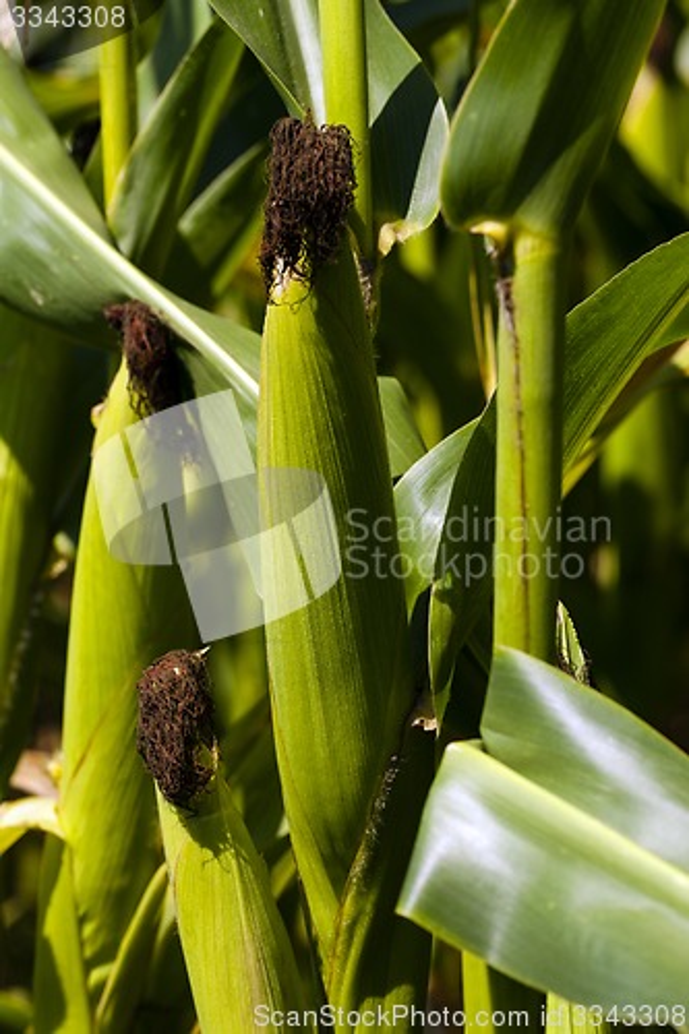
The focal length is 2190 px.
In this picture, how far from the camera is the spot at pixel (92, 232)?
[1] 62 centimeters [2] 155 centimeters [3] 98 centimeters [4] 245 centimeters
3
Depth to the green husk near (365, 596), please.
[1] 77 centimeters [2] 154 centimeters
1
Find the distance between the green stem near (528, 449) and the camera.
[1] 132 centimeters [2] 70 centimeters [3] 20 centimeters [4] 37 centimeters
2
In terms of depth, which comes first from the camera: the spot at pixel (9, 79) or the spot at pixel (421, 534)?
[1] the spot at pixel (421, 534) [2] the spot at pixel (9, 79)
1
